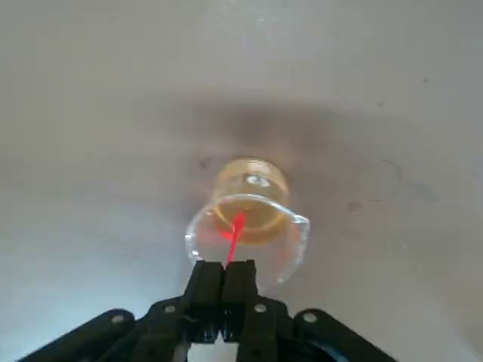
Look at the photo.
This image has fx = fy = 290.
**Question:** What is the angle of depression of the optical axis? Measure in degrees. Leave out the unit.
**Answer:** 68

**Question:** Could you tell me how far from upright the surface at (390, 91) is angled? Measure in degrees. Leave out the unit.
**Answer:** 90

